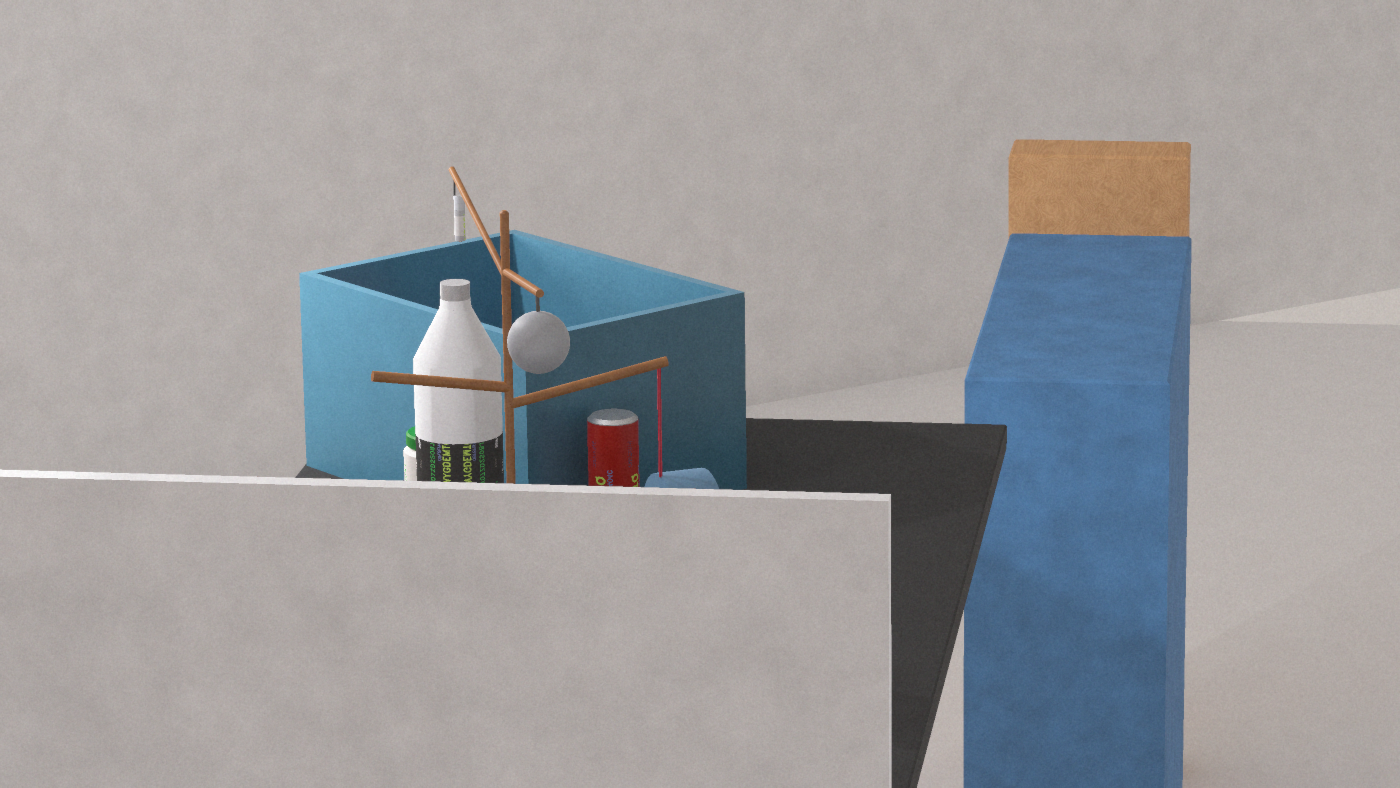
Q1. Work out how far the battery at (459, 218) is from the camera's viewpoint.
A1. 4.29 meters.

Q2. Estimate depth: the ball at (538, 342).
A2. 4.03 meters.

Q3. I want to know how far point (860, 563) is from the camera.
A3. 3.64 meters.

Q4. Let me know the depth of point (723, 448).
A4. 4.85 meters.

Q5. What's the distance to point (14, 187) from the camera position?
A5. 7.72 meters.

Q6. How far away from the viewer does point (1019, 742) sit?
A6. 5.59 meters.

Q7. distance camera point (584, 267)
A7. 5.01 meters.

